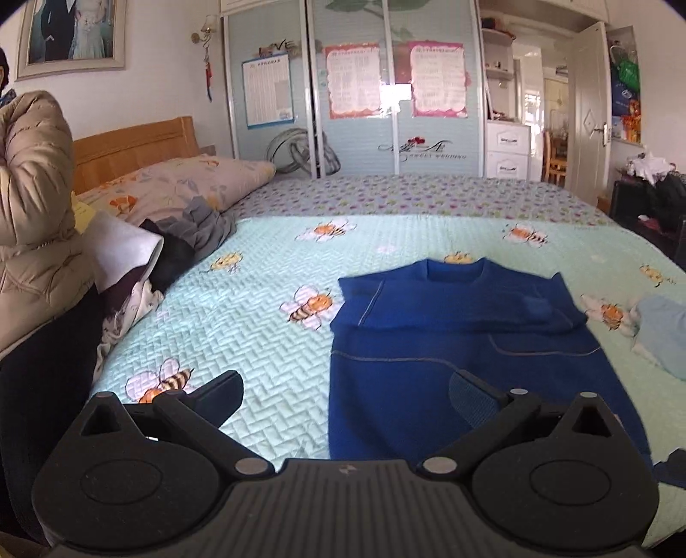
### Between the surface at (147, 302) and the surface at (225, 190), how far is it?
~31.1 in

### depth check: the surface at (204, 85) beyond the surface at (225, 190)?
yes

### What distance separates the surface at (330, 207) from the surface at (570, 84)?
I get 124.2 in.

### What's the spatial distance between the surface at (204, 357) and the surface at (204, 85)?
My estimate is 92.2 in.

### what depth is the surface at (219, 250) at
It's roughly 34.1 in from the lens.

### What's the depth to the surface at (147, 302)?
23.0 in or so.

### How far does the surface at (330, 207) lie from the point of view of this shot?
The surface at (330, 207) sits about 46.2 in away.

